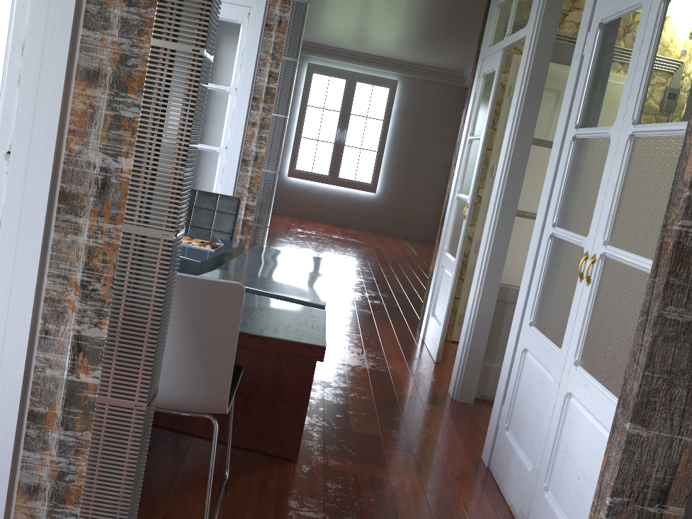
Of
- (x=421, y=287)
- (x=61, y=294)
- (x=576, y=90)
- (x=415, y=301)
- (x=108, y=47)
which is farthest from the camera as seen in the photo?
(x=421, y=287)

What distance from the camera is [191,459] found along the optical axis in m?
2.59

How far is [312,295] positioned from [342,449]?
718 mm

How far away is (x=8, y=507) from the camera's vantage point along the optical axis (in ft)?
4.96

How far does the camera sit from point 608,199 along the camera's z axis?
2261 mm

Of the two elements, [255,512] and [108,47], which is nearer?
[108,47]

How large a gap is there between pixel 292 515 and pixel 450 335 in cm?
293

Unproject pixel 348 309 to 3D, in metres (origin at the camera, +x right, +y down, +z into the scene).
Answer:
(0.02, 0.43, 5.43)

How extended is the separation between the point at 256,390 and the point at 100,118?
1629 mm

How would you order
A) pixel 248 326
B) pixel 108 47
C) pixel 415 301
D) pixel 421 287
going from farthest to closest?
pixel 421 287, pixel 415 301, pixel 248 326, pixel 108 47

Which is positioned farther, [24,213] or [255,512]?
[255,512]

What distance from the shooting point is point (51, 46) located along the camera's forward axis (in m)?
1.31

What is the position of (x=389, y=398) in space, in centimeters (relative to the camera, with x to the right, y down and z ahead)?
(25, 79, 364)

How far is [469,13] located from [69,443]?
20.3 feet

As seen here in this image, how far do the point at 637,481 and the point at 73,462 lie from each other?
1274 millimetres

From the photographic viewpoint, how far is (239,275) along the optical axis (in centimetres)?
299

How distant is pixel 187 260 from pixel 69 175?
181 centimetres

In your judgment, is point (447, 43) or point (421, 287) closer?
point (421, 287)

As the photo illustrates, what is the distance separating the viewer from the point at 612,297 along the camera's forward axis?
215cm

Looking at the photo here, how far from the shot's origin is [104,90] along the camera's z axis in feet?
4.34

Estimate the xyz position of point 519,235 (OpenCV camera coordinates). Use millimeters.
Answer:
(1037, -145, 3752)

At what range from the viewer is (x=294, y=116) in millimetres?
10782

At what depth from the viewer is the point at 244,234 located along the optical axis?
453cm
